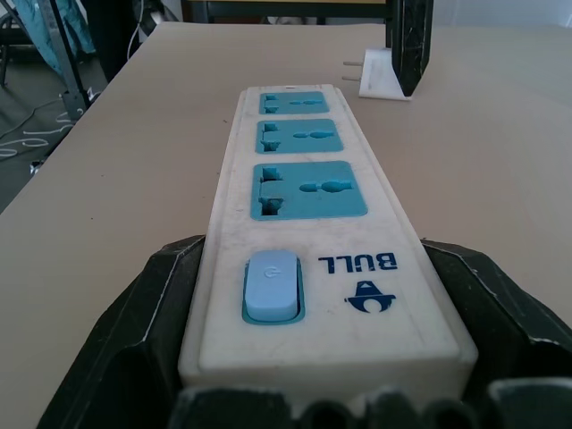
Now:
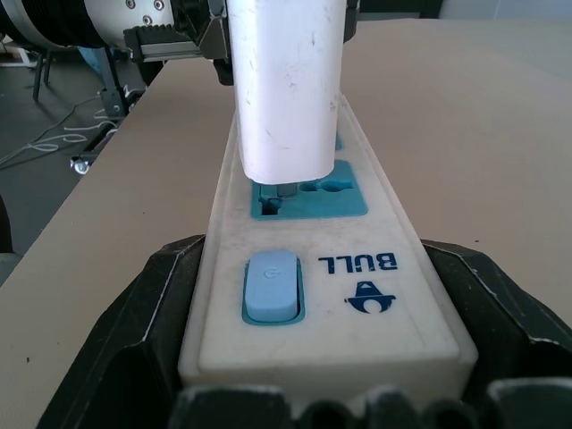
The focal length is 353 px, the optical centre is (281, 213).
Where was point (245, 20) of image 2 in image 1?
moved
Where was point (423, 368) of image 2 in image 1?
moved
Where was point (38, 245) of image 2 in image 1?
out of view
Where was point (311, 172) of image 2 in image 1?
moved
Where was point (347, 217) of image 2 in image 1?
moved
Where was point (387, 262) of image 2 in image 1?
on the gripper
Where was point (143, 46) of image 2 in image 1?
moved
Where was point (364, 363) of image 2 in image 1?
moved
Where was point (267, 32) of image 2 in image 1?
moved
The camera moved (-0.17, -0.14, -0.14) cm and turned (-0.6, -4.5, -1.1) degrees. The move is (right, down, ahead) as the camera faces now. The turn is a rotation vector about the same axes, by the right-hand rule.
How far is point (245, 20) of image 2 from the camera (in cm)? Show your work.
Same point in image 1: it moved, so can't triangulate
Depth by eye: about 6.8 cm
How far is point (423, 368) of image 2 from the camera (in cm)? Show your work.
Same point in image 1: it moved, so can't triangulate
Depth by eye: about 6.3 cm
